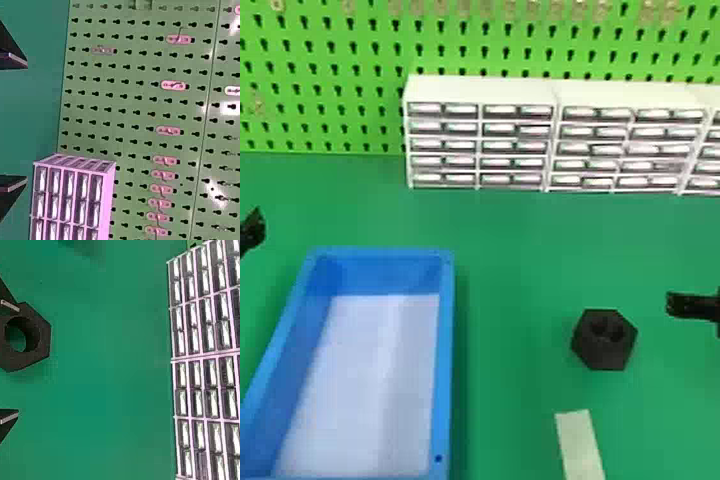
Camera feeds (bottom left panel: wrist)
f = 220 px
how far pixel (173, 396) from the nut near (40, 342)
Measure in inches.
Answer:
17.6 in
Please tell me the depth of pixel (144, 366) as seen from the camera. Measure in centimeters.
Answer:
56.3 cm
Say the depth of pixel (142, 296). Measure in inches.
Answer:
23.4 in
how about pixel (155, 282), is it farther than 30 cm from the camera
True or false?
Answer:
true
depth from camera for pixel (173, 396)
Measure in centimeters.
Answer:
63.8 cm
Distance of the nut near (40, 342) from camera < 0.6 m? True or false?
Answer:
true
